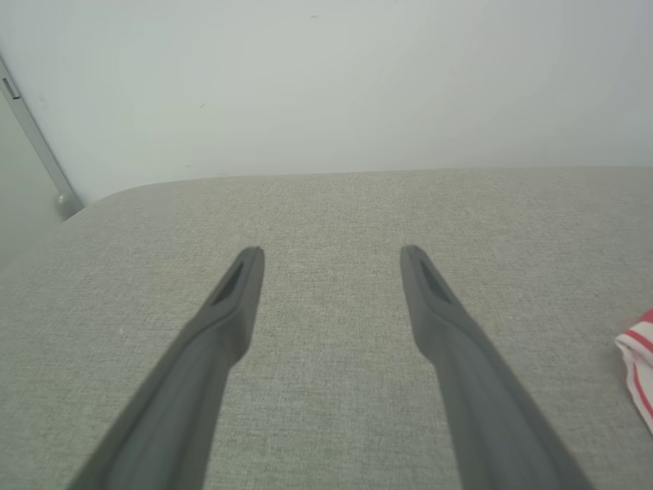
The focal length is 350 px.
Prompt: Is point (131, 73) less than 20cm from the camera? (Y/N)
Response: N

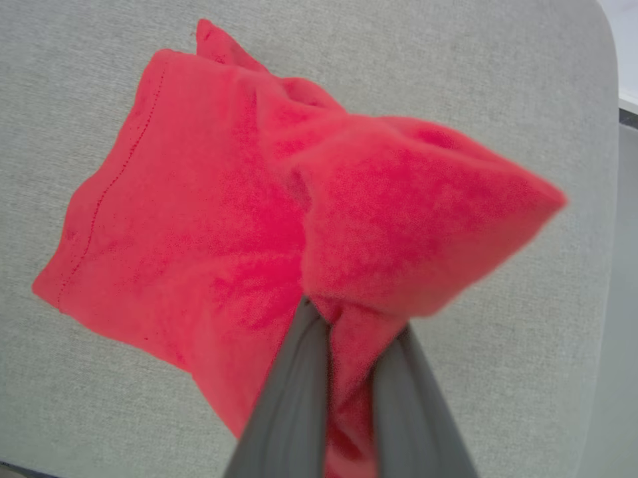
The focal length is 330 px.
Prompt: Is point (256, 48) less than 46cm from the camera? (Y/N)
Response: Y

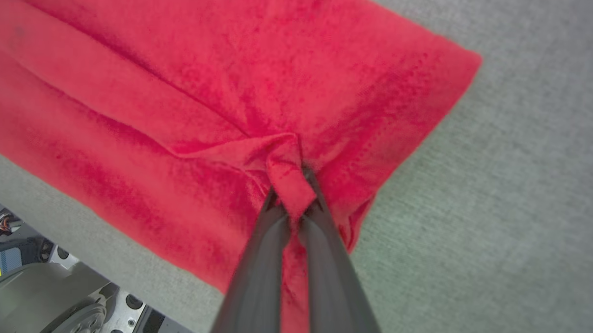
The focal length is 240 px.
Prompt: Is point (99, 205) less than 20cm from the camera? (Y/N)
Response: Y

